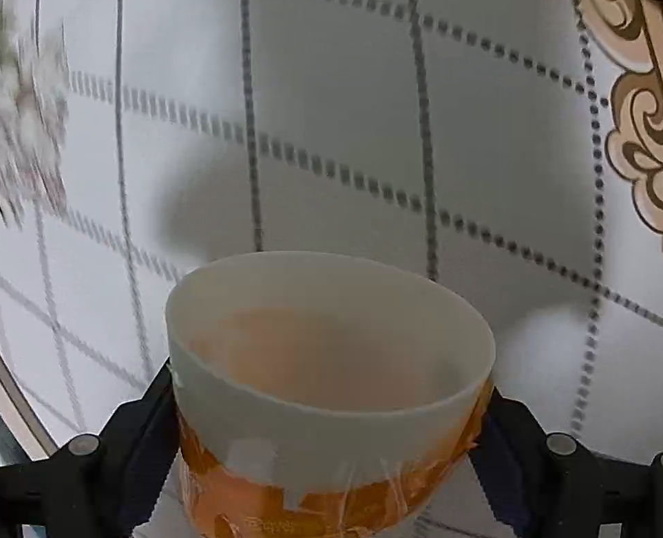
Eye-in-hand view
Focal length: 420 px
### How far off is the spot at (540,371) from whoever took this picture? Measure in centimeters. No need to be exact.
17 cm.

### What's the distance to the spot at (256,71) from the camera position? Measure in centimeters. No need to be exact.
17 cm.

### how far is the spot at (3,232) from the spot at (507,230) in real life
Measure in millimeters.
310 mm.

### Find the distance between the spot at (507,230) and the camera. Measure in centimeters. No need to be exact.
17 cm.

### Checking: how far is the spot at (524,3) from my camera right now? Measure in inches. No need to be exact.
5 in.

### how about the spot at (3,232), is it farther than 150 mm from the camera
Yes.

